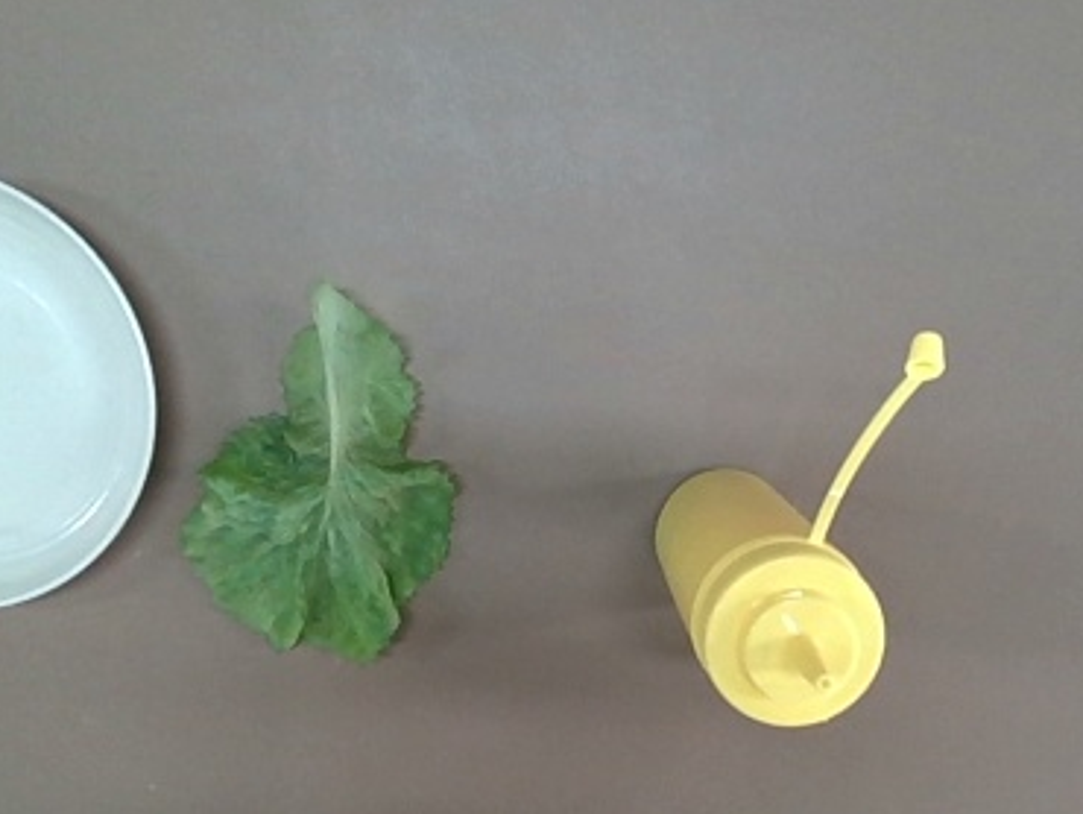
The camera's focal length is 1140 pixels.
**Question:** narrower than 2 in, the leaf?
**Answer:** No.

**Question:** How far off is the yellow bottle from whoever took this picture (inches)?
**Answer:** Around 14.7 in.

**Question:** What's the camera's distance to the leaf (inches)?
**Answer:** Close to 20.5 in.

